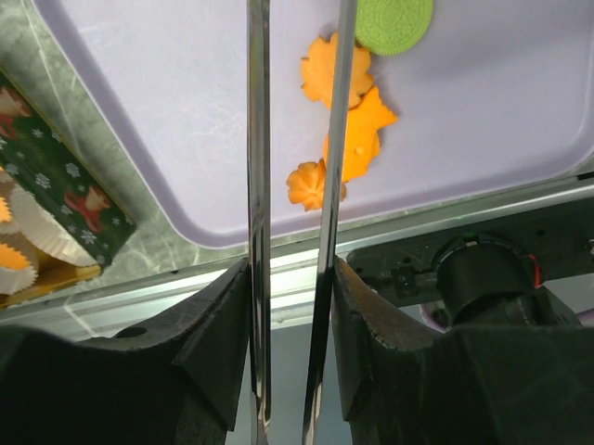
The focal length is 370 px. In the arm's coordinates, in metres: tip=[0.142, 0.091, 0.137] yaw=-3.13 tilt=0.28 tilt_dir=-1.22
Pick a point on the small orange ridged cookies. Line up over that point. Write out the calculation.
Small orange ridged cookies: pixel (358, 139)
Going straight down, the gripper lands at: (316, 140)
Offset right in the picture ≈ 0.028 m
Offset up in the picture ≈ 0.009 m
Picture right, in the arm's axes = (cos(yaw), sin(yaw)) = (cos(-3.13), sin(-3.13)) = (-1.000, -0.012)
Picture up, in the arm's axes = (-sin(yaw), cos(yaw)) = (0.012, -1.000)
Move = offset right × picture right + offset up × picture up = 0.028 × (-1.000, -0.012) + 0.009 × (0.012, -1.000) = (-0.028, -0.009) m
New position = tip + move = (0.142, 0.091) + (-0.028, -0.009) = (0.114, 0.082) m
Distance to move = √((-0.028)² + (-0.009)²) = 0.029 m
Lined up before the move (within 0.02 m)? 0.029 ≥ 0.02, so no
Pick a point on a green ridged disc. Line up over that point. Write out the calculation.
Green ridged disc: pixel (394, 19)
Going straight down, the gripper lands at: (316, 140)
Offset right in the picture ≈ 0.043 m
Offset up in the picture ≈ 0.077 m
Picture right, in the arm's axes = (cos(yaw), sin(yaw)) = (cos(-3.13), sin(-3.13)) = (-1.000, -0.012)
Picture up, in the arm's axes = (-sin(yaw), cos(yaw)) = (0.012, -1.000)
Move = offset right × picture right + offset up × picture up = 0.043 × (-1.000, -0.012) + 0.077 × (0.012, -1.000) = (-0.042, -0.078) m
New position = tip + move = (0.142, 0.091) + (-0.042, -0.078) = (0.100, 0.013) m
Distance to move = √((-0.042)² + (-0.078)²) = 0.089 m
Lined up before the move (within 0.02 m)? 0.089 ≥ 0.02, so no
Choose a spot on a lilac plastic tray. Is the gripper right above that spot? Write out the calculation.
Lilac plastic tray: pixel (510, 111)
Going straight down, the gripper lands at: (316, 140)
Offset right in the picture ≈ 0.125 m
Offset up in the picture ≈ 0.024 m
Picture right, in the arm's axes = (cos(yaw), sin(yaw)) = (cos(-3.13), sin(-3.13)) = (-1.000, -0.012)
Picture up, in the arm's axes = (-sin(yaw), cos(yaw)) = (0.012, -1.000)
Move = offset right × picture right + offset up × picture up = 0.125 × (-1.000, -0.012) + 0.024 × (0.012, -1.000) = (-0.125, -0.026) m
New position = tip + move = (0.142, 0.091) + (-0.125, -0.026) = (0.017, 0.065) m
Distance to move = √((-0.125)² + (-0.026)²) = 0.128 m
Lined up (within 0.02 m)? 0.128 ≥ 0.02, so no
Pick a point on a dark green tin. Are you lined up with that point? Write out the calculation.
Dark green tin: pixel (55, 176)
Going straight down, the gripper lands at: (316, 140)
Offset right in the picture ≈ -0.180 m
Offset up in the picture ≈ -0.019 m
Picture right, in the arm's axes = (cos(yaw), sin(yaw)) = (cos(-3.13), sin(-3.13)) = (-1.000, -0.012)
Picture up, in the arm's axes = (-sin(yaw), cos(yaw)) = (0.012, -1.000)
Move = offset right × picture right + offset up × picture up = -0.180 × (-1.000, -0.012) + (-0.019) × (0.012, -1.000) = (0.180, 0.021) m
New position = tip + move = (0.142, 0.091) + (0.180, 0.021) = (0.322, 0.112) m
Distance to move = √(0.180² + 0.021²) = 0.181 m
Lined up (within 0.02 m)? 0.181 ≥ 0.02, so no
